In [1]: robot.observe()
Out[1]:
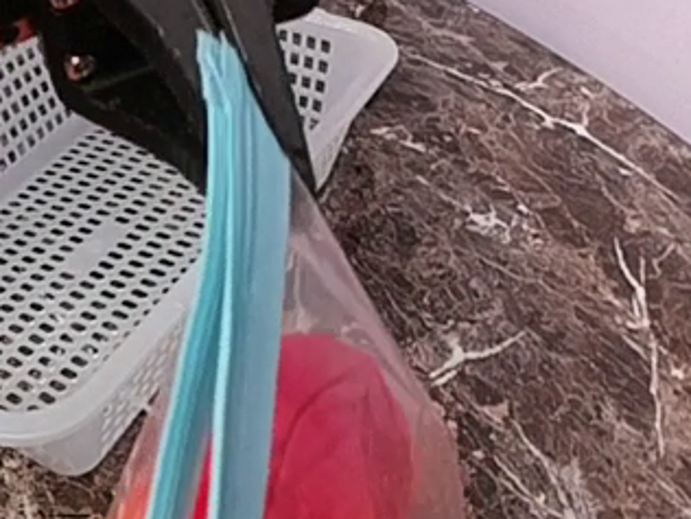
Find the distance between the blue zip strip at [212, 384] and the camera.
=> The depth is 10.1 cm.
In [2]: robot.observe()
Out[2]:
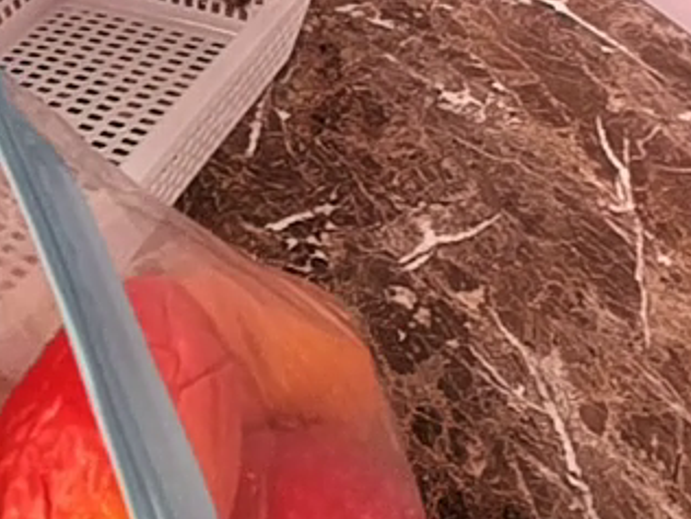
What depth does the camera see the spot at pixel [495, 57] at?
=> It's about 50.3 cm away.
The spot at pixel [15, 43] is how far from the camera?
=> Close to 47.3 cm.
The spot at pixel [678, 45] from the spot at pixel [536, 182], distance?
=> Roughly 23.1 cm.
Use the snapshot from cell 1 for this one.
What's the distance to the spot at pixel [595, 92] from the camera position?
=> I'd estimate 64.6 cm.
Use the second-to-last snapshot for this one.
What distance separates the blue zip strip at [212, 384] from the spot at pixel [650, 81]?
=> It's about 65.4 cm.
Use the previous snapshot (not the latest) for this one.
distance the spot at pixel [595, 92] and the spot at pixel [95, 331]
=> I'd say 48.2 cm.
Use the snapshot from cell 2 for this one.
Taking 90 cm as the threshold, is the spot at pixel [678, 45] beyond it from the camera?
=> no
